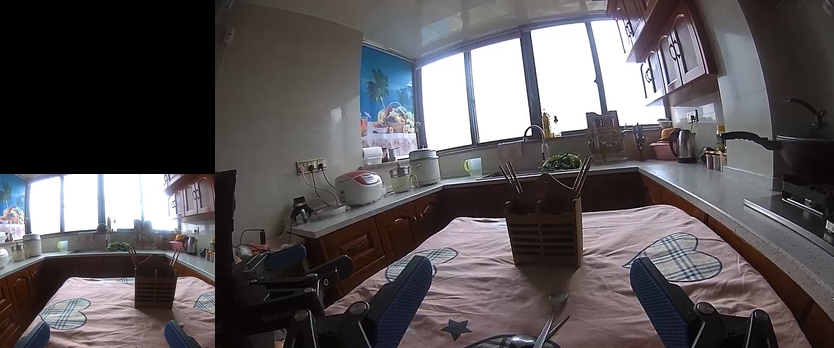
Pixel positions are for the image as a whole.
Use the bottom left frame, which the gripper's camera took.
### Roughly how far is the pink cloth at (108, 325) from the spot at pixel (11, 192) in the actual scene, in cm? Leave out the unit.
237.5

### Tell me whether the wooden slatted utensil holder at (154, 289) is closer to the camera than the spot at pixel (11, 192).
Yes.

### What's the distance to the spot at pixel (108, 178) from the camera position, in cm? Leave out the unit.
210.1

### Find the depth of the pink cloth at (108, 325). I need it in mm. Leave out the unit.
358

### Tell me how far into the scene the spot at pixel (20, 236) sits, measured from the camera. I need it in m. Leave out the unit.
2.028

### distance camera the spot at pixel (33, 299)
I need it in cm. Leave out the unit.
126.5

